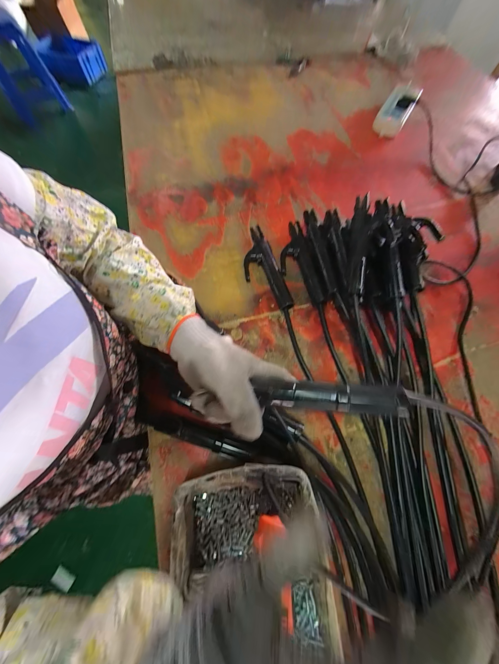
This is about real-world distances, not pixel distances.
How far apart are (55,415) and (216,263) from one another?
0.363 meters

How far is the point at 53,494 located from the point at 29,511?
0.084 feet

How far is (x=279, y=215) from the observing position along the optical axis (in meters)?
0.497

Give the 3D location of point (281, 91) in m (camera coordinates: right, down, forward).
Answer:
(0.101, -0.772, 0.709)

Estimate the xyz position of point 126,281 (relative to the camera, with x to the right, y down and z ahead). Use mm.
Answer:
(-153, -63, 275)

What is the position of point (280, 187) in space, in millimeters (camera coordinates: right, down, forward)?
(73, -345, 528)

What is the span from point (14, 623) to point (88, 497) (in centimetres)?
21.9

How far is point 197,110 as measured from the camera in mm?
620

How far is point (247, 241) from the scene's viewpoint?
470mm

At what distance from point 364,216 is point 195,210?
357 mm

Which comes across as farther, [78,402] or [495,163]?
[495,163]

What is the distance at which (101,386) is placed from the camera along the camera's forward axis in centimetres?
22.6

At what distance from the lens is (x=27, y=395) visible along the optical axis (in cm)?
15.8

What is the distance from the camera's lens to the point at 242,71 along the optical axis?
695 millimetres

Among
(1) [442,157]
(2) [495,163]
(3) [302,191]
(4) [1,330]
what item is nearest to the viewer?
(4) [1,330]

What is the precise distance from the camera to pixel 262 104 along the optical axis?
741mm

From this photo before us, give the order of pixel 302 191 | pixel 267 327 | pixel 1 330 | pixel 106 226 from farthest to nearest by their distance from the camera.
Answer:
pixel 302 191
pixel 267 327
pixel 106 226
pixel 1 330

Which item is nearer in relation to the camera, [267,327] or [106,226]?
[106,226]

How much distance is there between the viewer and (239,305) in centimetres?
43.1

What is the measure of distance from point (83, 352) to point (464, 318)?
61.3cm

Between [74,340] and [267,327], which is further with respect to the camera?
[267,327]

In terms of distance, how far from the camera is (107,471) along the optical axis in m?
0.353

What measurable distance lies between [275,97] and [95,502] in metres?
1.156
